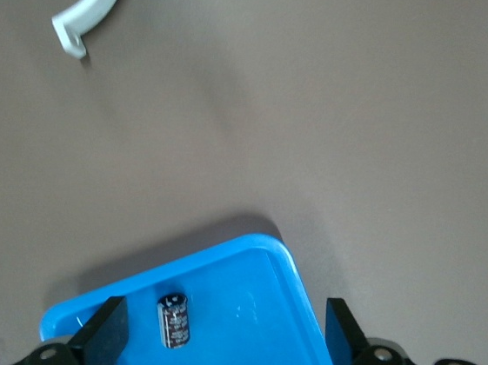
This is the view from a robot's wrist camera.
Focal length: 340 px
(1) If the image were mistakenly rotated a full 360 degrees, which side of centre would the white curved bracket land on, right or left?
Solution: left
(2) Horizontally in the camera view, the space between the dark maroon capacitor and the white curved bracket lies on which side of the dark maroon capacitor, left or right?
Solution: left
(3) If y counts upward from the bottom of the image, does min(y of the dark maroon capacitor, y of the white curved bracket) equal the y of the dark maroon capacitor?
Solution: yes
